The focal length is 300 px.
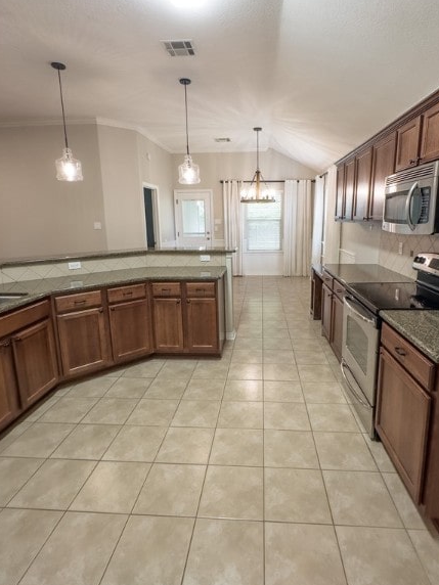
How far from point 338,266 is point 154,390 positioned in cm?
244

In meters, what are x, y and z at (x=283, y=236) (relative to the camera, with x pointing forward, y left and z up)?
(6.65, -1.52, 1.32)

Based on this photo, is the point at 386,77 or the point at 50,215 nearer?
the point at 386,77

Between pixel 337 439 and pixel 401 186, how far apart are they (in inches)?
72.7

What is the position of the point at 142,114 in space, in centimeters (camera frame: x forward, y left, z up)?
(389, 101, 241)

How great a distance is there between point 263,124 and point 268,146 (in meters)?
1.95

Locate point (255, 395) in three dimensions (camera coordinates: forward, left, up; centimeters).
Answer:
(260, -32, -87)

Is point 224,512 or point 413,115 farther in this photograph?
point 413,115

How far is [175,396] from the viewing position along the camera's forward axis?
2651 mm

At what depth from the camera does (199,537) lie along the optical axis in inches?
59.9

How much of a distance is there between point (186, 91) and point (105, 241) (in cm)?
246

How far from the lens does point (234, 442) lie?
6.86 feet

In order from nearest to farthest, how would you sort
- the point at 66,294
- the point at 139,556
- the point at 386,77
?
the point at 139,556, the point at 386,77, the point at 66,294

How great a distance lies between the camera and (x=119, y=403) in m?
2.59

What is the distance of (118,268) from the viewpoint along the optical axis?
11.2 ft

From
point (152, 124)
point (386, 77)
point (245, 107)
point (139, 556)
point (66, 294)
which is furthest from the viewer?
point (152, 124)

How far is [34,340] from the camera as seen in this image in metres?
2.49

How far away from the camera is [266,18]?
170 cm

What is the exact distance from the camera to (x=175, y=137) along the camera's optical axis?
209 inches

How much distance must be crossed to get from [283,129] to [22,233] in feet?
14.1

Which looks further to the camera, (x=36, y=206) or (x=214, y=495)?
(x=36, y=206)

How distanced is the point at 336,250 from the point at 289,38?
363cm

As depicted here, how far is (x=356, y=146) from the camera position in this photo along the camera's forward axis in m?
3.27
